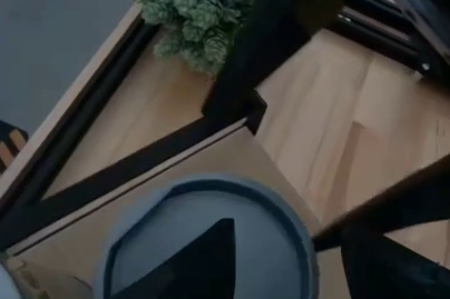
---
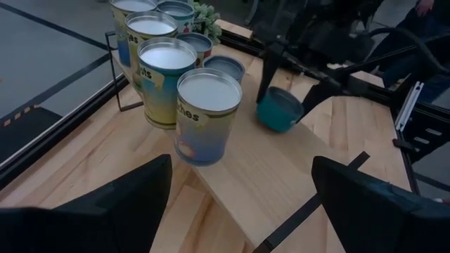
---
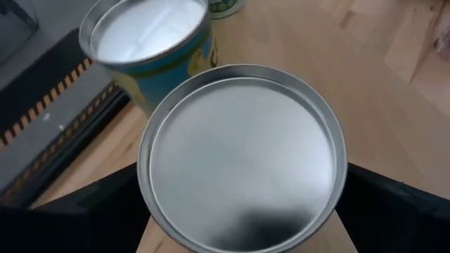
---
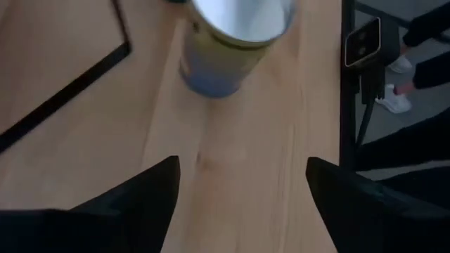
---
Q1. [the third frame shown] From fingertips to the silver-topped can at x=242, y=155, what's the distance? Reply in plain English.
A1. Distance is 25 millimeters.

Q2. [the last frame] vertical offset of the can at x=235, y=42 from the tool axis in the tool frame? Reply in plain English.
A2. I'd say 57 millimeters up.

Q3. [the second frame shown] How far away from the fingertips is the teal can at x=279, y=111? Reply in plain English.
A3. I'd put it at 231 millimeters.

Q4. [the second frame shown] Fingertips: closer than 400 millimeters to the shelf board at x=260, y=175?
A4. Yes

